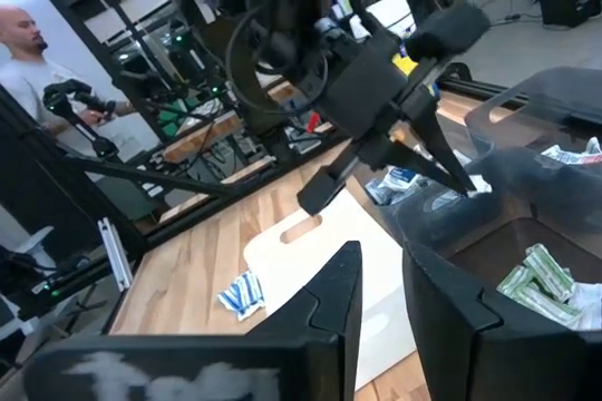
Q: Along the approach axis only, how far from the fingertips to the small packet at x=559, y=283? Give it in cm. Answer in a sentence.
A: The approach depth from the fingertips to the small packet at x=559, y=283 is about 15.1 centimeters.
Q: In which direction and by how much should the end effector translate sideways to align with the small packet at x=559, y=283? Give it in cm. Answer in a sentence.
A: Centering the tool tip on the small packet at x=559, y=283 calls for a sideways translation of 15.3 centimeters right.
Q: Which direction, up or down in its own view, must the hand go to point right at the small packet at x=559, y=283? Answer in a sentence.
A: In image space, the end effector points at the small packet at x=559, y=283 after moving down.
